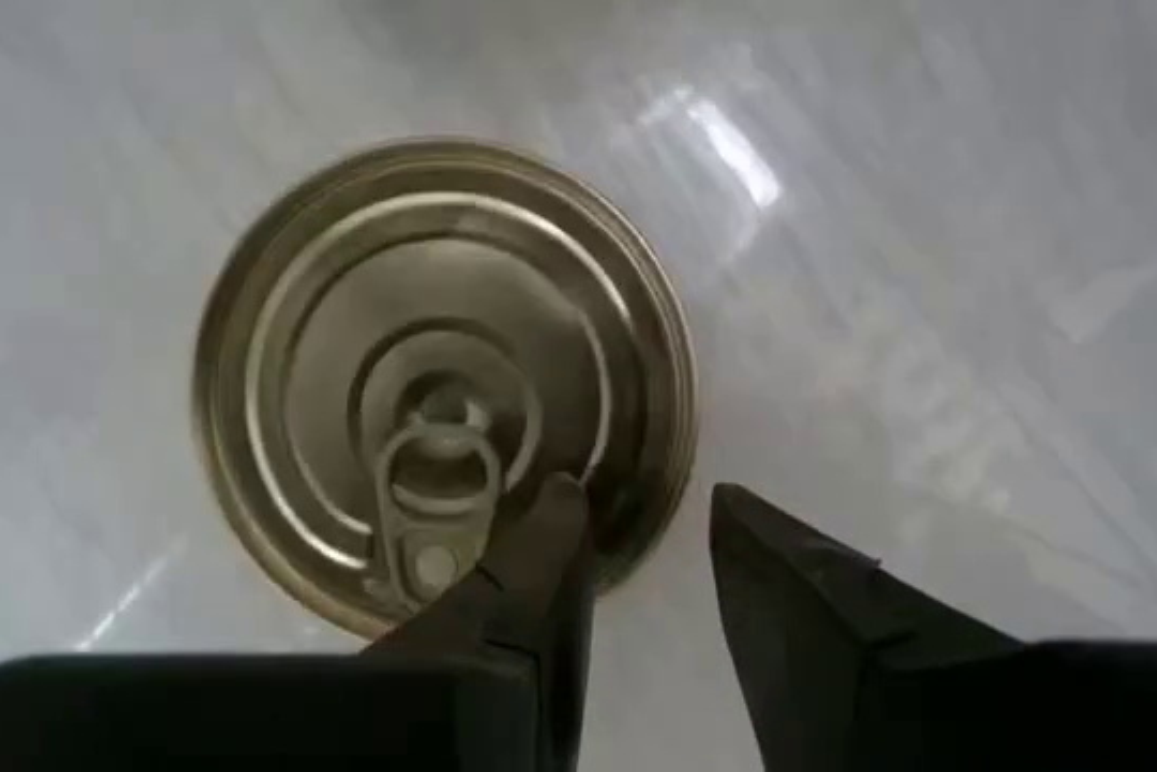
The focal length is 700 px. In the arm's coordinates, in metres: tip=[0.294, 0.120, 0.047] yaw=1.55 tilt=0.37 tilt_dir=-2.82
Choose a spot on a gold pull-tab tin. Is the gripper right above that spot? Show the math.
Gold pull-tab tin: at (446, 387)
Where the gripper would land: (660, 488)
Error right in the image ≈ -0.040 m
Error up in the image ≈ 0.019 m
Image right, in the arm's axes = (cos(yaw), sin(yaw)) = (cos(1.55), sin(1.55)) = (0.021, 1.000)
Image up, in the arm's axes = (-sin(yaw), cos(yaw)) = (-1.000, 0.021)
Move = error right × image right + error up × image up = -0.040 × (0.021, 1.000) + 0.019 × (-1.000, 0.021) = (-0.020, -0.040) m
Target = tip + move = (0.294, 0.120) + (-0.020, -0.040) = (0.274, 0.080) m
Distance to move = √((-0.020)² + (-0.040)²) = 0.045 m
Lined up (within 0.02 m)? 0.045 ≥ 0.02, so no
